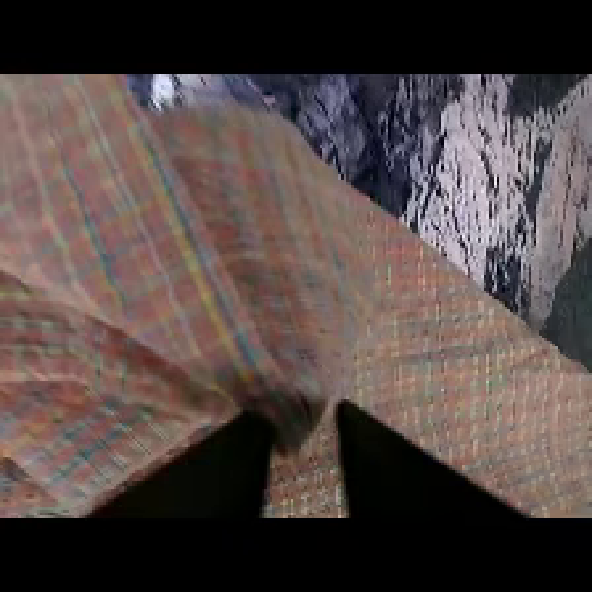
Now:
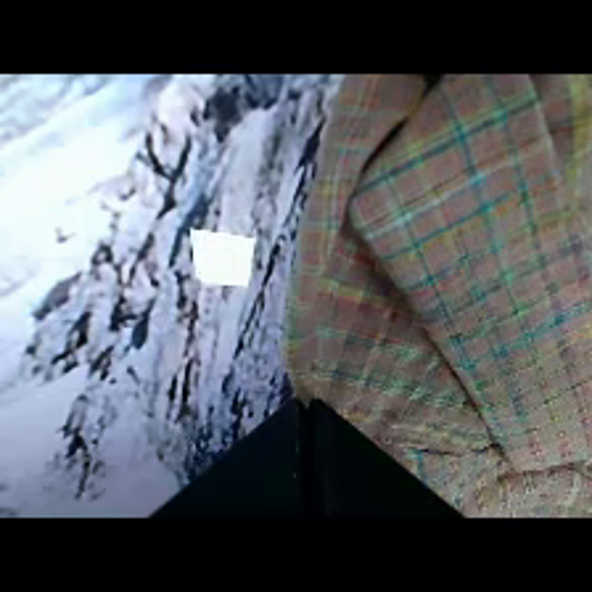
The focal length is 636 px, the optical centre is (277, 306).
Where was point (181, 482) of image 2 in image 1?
out of view
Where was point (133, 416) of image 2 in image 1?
out of view
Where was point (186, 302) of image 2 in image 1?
out of view
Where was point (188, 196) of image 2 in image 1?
out of view
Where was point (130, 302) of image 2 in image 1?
out of view
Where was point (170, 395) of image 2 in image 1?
out of view
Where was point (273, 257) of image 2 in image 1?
out of view
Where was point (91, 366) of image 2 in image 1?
out of view
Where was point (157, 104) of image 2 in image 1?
out of view
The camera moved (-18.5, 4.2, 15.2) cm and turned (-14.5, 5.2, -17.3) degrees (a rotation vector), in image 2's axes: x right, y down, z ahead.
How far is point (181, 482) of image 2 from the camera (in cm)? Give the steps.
In image 1: out of view, so can't triangulate
Estimated depth ≈ 20.5 cm
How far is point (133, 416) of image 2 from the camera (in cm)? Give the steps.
In image 1: out of view, so can't triangulate
Estimated depth ≈ 18.9 cm
